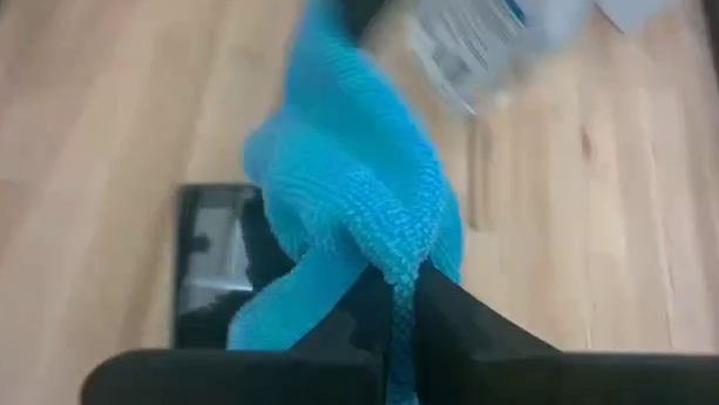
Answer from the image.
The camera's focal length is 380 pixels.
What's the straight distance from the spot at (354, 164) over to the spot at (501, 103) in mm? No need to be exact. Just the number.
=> 298
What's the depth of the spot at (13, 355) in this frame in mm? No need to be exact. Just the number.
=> 209
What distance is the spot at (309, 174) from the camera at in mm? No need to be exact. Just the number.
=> 110
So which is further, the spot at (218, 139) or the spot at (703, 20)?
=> spot at (703, 20)
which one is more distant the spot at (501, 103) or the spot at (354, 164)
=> spot at (501, 103)
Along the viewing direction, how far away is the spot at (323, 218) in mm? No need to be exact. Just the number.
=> 101
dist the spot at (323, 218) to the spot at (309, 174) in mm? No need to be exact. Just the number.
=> 16
